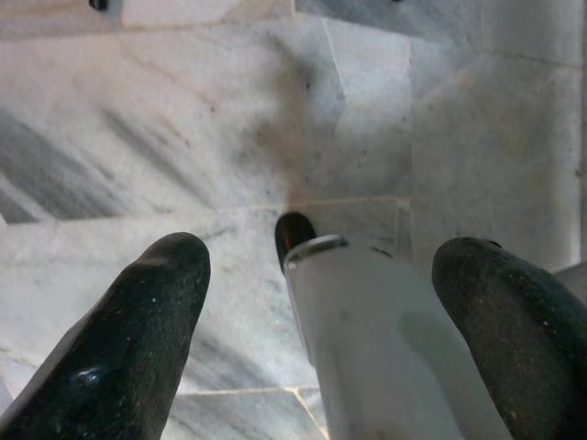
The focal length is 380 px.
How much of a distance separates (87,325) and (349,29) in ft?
2.180

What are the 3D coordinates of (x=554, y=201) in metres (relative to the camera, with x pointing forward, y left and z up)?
(0.647, -0.452, 0.031)

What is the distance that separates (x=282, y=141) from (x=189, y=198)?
0.189 metres

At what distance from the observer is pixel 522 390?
6.7cm

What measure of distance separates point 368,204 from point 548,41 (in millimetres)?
409

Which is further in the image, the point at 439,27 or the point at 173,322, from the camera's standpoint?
the point at 439,27

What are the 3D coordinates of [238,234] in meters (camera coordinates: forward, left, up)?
(0.648, 0.102, -0.027)

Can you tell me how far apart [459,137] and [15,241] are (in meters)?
0.795

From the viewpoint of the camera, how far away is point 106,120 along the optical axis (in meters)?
0.623

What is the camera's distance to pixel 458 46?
24.59 inches

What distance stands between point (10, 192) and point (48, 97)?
177 millimetres

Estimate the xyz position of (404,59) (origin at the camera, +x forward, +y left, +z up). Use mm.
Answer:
(626, -181, 270)

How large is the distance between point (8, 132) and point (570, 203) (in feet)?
3.188

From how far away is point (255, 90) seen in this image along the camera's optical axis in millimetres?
633

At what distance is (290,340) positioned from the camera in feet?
2.145

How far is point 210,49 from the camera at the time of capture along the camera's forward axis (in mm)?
609

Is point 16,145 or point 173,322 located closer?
point 173,322

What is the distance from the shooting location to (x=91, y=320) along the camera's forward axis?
6.2 cm

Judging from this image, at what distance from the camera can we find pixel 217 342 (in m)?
0.658

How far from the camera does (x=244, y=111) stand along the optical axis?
636 mm
